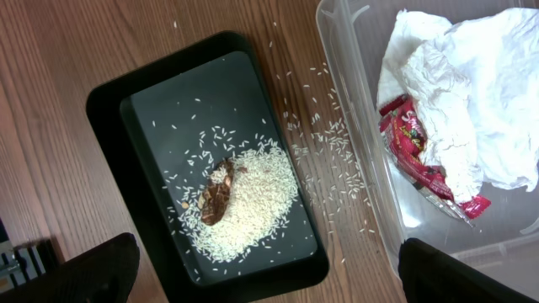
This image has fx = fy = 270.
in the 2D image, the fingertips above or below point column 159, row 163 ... below
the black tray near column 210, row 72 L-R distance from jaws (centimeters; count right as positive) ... -6.5
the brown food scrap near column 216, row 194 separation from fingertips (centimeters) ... 20.8
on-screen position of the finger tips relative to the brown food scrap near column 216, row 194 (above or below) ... below
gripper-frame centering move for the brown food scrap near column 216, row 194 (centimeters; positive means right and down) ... (-5.9, 9.8)
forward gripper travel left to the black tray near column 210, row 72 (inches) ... 9.2
